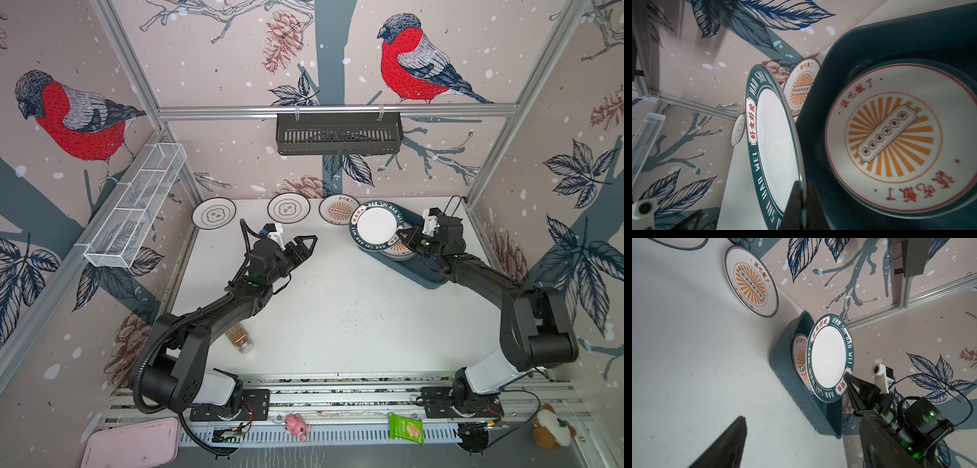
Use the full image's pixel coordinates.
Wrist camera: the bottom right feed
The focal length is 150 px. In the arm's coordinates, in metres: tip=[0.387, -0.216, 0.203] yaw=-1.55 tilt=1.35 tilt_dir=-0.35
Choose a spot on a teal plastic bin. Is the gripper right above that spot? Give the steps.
Teal plastic bin: pixel (786, 374)
Going straight down, the gripper lands at: (662, 442)
Gap right in the image ≈ 0.166 m
Gap up in the image ≈ 0.138 m
Image right, in the arm's axes = (cos(yaw), sin(yaw)) = (cos(-1.55), sin(-1.55)) = (0.021, -1.000)
Image up, in the arm's axes = (-sin(yaw), cos(yaw)) = (1.000, 0.021)
Move = gap right · image right + gap up · image up = 0.166 · (0.021, -1.000) + 0.138 · (1.000, 0.021) = (0.141, -0.163) m
Goal = tip + move = (0.387, -0.216) + (0.141, -0.163) = (0.528, -0.379) m
Length of the move = √(0.141² + (-0.163)²) = 0.216 m
Lined up (within 0.02 m)? 0.216 ≥ 0.02, so no
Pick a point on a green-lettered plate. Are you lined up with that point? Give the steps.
Green-lettered plate: pixel (829, 360)
Going straight down, the gripper lands at: (662, 442)
Gap right in the image ≈ 0.195 m
Gap up in the image ≈ 0.155 m
Image right, in the arm's axes = (cos(yaw), sin(yaw)) = (cos(-1.55), sin(-1.55)) = (0.021, -1.000)
Image up, in the arm's axes = (-sin(yaw), cos(yaw)) = (1.000, 0.021)
Move = gap right · image right + gap up · image up = 0.195 · (0.021, -1.000) + 0.155 · (1.000, 0.021) = (0.159, -0.192) m
Goal = tip + move = (0.387, -0.216) + (0.159, -0.192) = (0.546, -0.408) m
Length of the move = √(0.159² + (-0.192)²) = 0.249 m
Lined up (within 0.02 m)? 0.249 ≥ 0.02, so no
